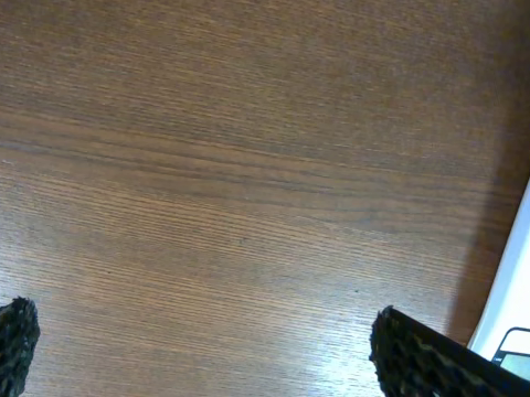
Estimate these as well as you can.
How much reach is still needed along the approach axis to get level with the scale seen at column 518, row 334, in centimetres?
8.5 centimetres.
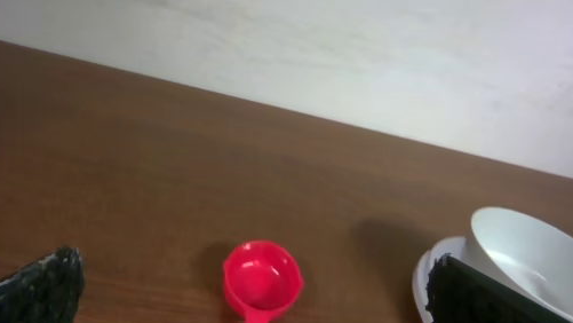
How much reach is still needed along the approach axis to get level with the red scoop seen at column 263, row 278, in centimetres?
14.9 centimetres.
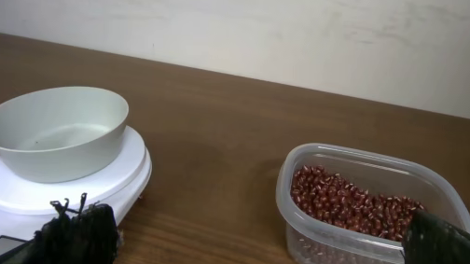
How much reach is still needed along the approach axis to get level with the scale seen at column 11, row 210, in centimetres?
12.1 centimetres.
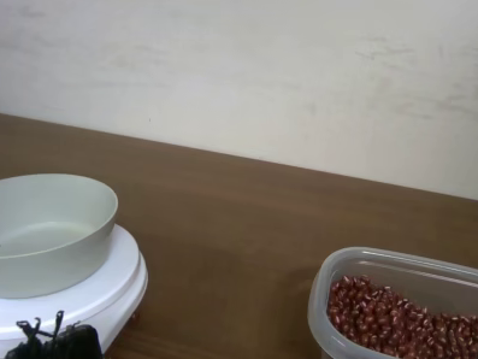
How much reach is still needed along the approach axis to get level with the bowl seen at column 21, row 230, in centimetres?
21.9 centimetres.
